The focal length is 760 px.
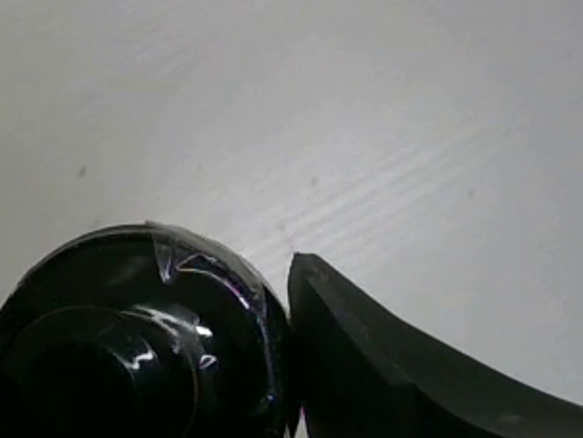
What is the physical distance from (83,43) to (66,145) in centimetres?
3.8

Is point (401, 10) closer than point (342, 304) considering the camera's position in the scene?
No

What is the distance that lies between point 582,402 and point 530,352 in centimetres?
2.0

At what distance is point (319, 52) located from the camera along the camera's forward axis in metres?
0.264

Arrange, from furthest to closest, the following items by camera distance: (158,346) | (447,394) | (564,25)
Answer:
(564,25), (158,346), (447,394)

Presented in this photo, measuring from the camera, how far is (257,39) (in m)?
0.263

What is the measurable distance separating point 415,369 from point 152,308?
4.1cm

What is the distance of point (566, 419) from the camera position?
7.6 cm

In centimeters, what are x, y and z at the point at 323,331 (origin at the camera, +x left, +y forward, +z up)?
(-0.4, 12.2, -1.7)

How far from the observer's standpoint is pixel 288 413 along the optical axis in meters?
0.124

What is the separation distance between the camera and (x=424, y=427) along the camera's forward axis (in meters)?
0.077

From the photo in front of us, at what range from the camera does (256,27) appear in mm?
264

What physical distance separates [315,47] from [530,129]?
0.250 ft

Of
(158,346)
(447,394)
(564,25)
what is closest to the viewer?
(447,394)

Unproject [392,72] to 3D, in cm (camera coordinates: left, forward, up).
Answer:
(-3.4, 26.5, 5.0)

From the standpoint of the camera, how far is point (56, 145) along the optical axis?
25.0 cm

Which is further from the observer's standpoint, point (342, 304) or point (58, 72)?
point (58, 72)

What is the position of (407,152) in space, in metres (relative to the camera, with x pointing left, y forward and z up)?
(-0.037, 0.259, 0.022)

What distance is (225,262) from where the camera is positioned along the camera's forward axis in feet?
0.411

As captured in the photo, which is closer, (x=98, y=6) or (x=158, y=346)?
(x=158, y=346)

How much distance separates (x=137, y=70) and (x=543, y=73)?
138 mm

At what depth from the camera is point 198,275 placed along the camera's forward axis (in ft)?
0.393

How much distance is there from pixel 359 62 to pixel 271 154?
4.5cm
